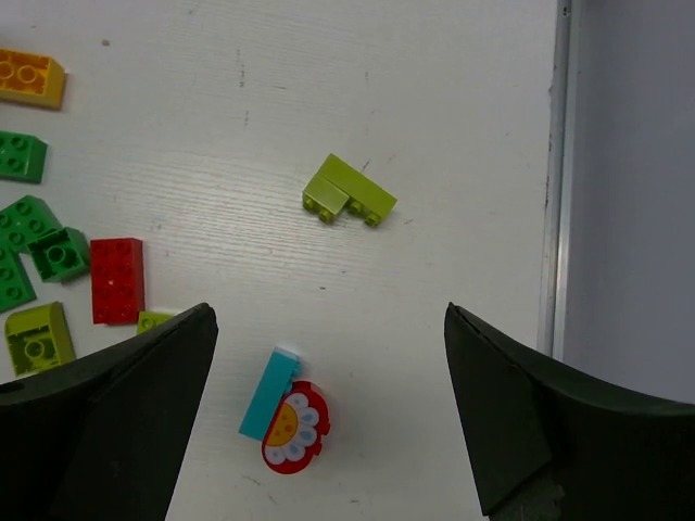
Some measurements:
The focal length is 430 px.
fingertips to the teal brick at (269, 393) ... 0.18 m.
gripper advance to level with the metal rail at (559, 163) ... 0.24 m.
lateral gap from the fingertips to the metal rail at (559, 163) ... Right: 0.20 m.
fingertip-to-lime stepped brick at (348, 190) distance ... 0.19 m.
